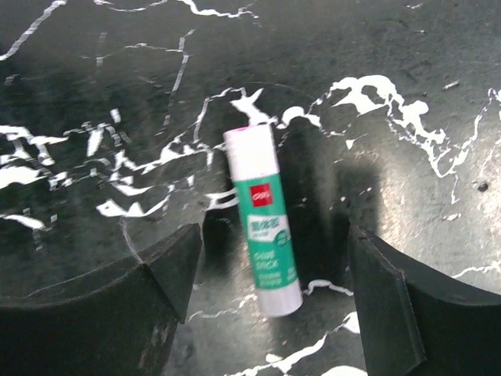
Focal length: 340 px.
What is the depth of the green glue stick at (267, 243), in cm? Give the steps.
Physical span ≈ 8.1 cm
Endpoints: (246, 126), (281, 315)
Span in pixels = sqrt((281 - 246)^2 + (315 - 126)^2) = 192 px
Depth = focal length * physical span / span in pixels = 340 * 8.1 / 192 = 14.3 cm
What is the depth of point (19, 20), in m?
0.156
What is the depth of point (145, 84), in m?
0.155
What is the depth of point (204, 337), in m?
0.170
